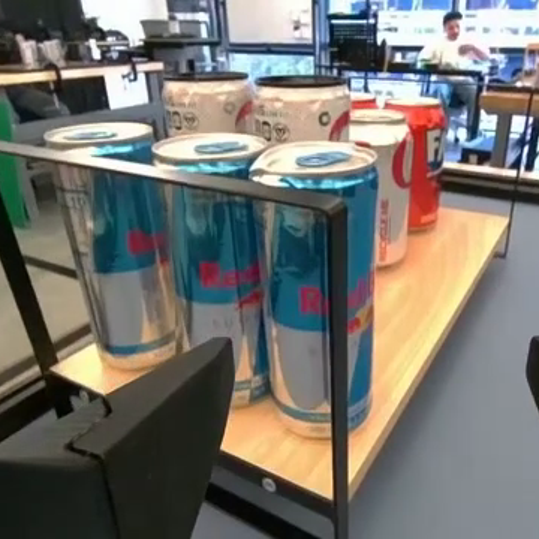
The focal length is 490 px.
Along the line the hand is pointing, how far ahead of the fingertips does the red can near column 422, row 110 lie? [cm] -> 36.1
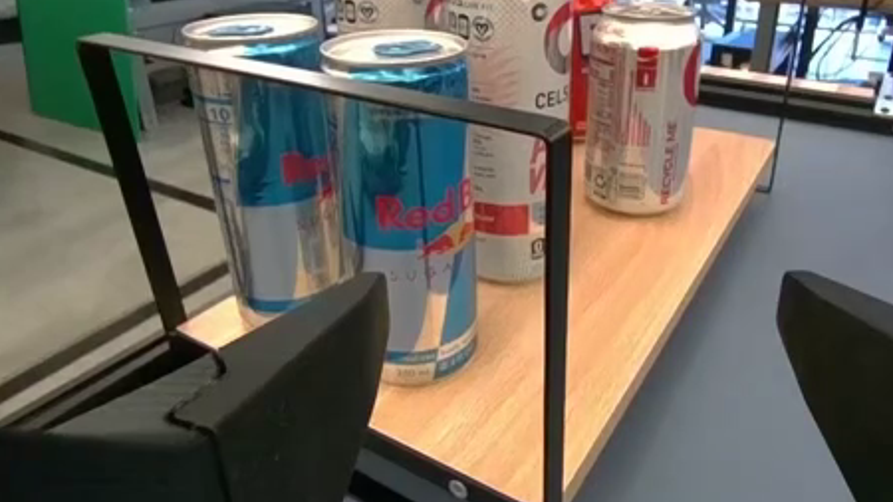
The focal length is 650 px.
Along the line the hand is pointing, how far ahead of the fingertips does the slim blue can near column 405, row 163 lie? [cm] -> 11.4
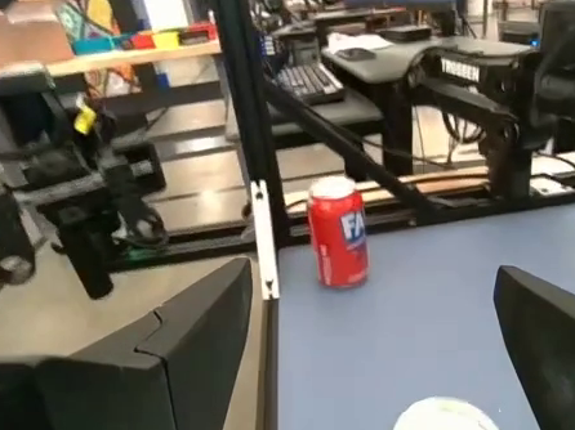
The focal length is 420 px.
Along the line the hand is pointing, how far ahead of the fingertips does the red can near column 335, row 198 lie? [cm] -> 34.2
